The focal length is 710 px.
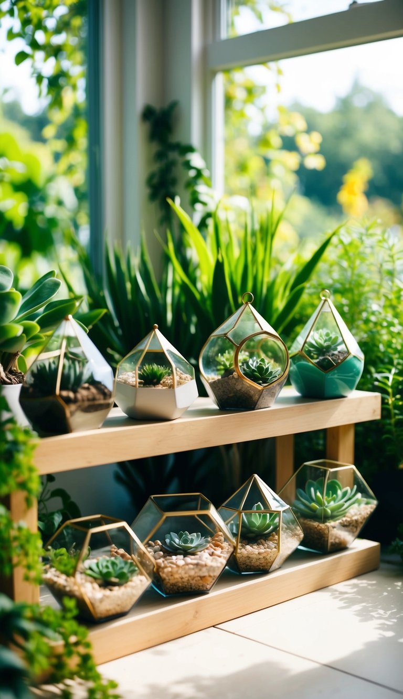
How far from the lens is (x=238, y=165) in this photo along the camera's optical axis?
108 inches

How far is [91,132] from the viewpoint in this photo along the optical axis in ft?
8.46

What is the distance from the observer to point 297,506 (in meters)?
1.75

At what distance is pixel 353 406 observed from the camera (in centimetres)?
179

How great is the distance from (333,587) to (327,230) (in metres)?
1.19

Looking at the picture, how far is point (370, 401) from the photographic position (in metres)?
1.83

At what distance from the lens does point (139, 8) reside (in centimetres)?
252

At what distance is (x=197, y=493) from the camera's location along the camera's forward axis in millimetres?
1521

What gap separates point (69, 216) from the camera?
101 inches

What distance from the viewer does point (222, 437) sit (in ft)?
4.98

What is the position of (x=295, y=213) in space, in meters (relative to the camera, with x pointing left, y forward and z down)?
(-0.36, 2.71, -0.52)

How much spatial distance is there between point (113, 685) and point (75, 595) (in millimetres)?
255

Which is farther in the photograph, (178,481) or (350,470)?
(178,481)

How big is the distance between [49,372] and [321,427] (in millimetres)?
727

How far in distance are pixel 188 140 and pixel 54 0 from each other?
0.63 m

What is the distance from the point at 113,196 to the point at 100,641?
1726 millimetres

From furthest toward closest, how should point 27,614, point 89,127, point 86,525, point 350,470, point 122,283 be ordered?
point 89,127, point 122,283, point 350,470, point 86,525, point 27,614

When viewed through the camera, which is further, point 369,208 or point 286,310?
point 369,208

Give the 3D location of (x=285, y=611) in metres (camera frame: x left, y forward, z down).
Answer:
(-0.19, 1.59, 0.59)

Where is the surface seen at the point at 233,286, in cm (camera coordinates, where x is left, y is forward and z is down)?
(-9, 201, -18)

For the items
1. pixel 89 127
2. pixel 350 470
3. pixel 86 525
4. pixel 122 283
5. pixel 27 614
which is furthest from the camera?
pixel 89 127

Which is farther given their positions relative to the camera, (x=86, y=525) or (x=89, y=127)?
(x=89, y=127)

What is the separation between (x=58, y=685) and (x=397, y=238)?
1455mm
